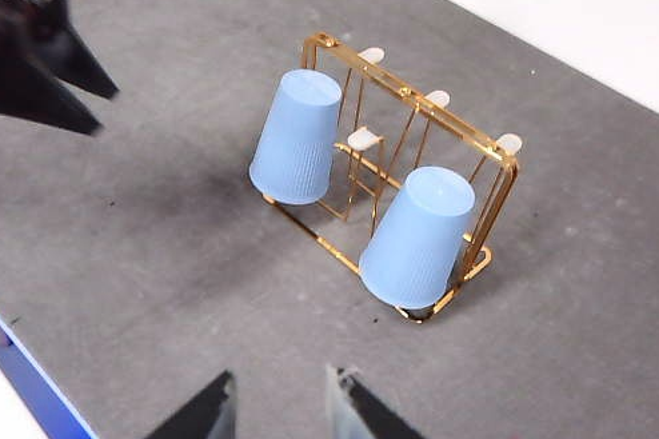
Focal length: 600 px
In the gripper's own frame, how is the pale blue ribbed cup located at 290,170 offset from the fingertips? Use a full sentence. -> Measured from the fingertips in the gripper's frame, the pale blue ribbed cup located at 290,170 lies 0.3 cm left, 4.2 cm down and 43.9 cm forward.
